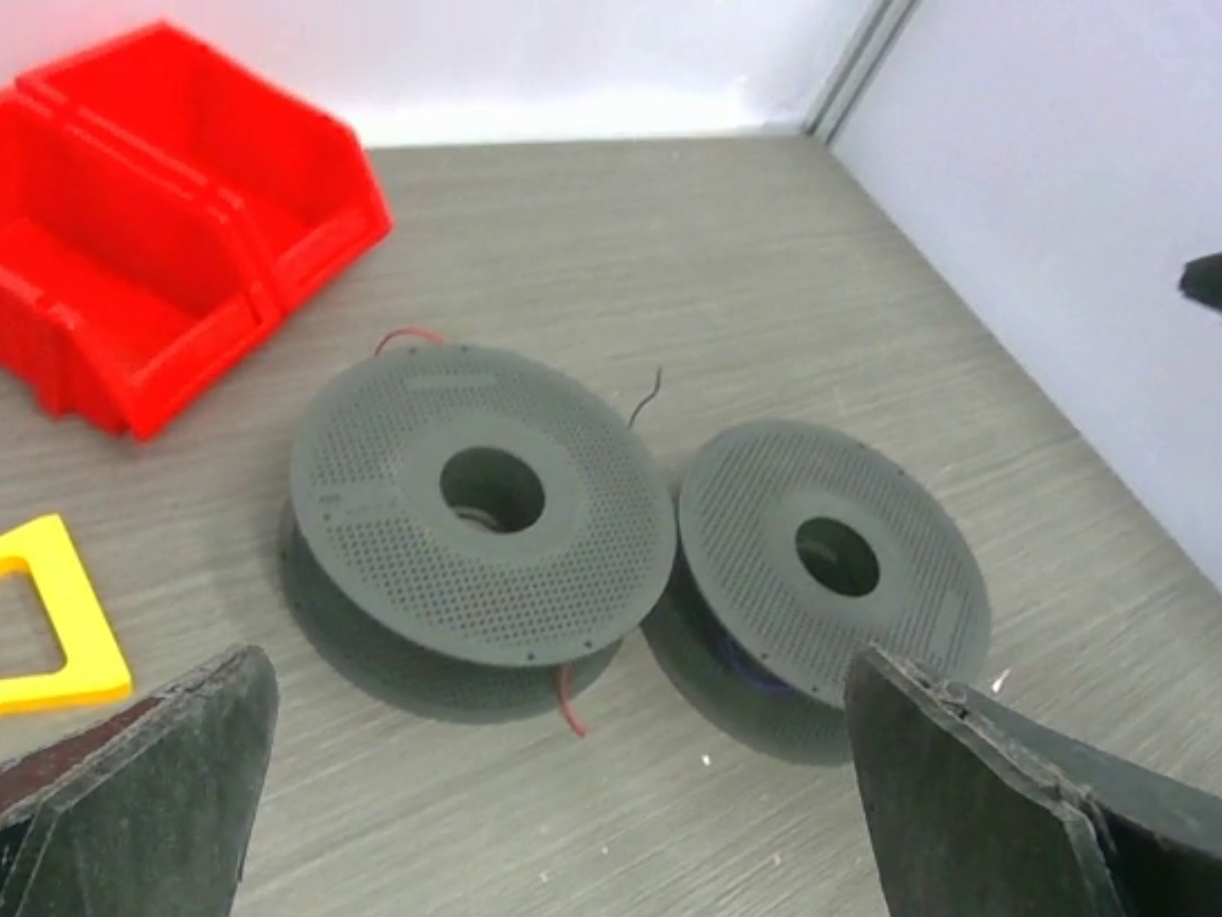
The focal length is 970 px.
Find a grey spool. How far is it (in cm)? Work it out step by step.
Location: (413, 572)
Edges: (290, 503), (668, 566)
Apparent size = √((668 − 290)² + (566 − 503)²) = 383 px
True size ≈ 18.8 cm
Depth = focal length × true size / apparent size = 970 × 18.8 / 383 = 47.6 cm
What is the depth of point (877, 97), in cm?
96.3
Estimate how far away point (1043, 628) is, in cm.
67.5
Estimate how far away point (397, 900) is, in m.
0.43
